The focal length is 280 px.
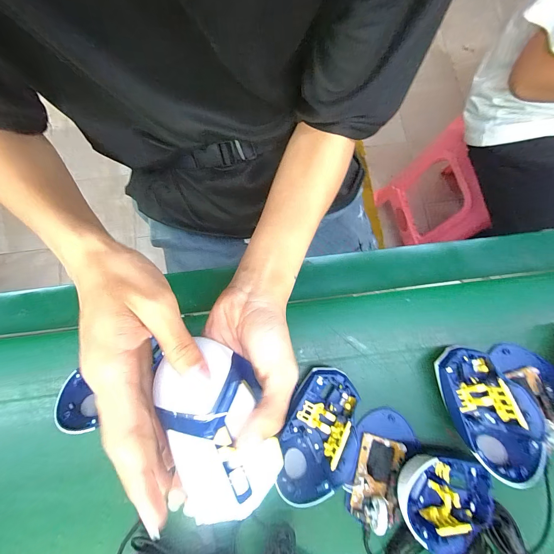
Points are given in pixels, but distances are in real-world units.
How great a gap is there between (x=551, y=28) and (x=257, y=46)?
0.47 m

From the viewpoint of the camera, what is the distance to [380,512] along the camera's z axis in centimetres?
25.9

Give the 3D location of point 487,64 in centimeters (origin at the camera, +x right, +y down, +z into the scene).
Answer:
(42.3, -42.6, 55.4)

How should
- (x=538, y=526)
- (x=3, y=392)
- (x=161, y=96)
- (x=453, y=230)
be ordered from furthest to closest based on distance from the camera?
(x=453, y=230), (x=3, y=392), (x=538, y=526), (x=161, y=96)

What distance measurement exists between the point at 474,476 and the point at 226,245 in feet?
1.29

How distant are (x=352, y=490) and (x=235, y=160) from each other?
1.259 feet

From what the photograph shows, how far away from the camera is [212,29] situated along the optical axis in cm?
18.7

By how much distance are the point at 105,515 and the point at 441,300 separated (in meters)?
0.43

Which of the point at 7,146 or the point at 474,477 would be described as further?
the point at 474,477

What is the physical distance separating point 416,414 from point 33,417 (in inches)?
16.33

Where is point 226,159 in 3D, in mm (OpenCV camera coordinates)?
(-61, -141, 332)

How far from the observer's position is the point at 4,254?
1.08m

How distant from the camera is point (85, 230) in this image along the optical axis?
197mm

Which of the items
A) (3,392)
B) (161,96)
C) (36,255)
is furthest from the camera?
(36,255)

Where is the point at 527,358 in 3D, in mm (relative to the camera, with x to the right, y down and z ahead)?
(275, 89, 304)

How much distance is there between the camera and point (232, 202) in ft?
1.18

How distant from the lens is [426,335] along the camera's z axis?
313 millimetres

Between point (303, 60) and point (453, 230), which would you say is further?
point (453, 230)

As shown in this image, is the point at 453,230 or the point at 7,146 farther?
the point at 453,230

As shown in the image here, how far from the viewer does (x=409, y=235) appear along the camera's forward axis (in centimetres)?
93.0

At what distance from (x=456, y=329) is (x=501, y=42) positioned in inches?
23.55

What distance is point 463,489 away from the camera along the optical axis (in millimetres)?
281

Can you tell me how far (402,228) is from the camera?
96.7cm
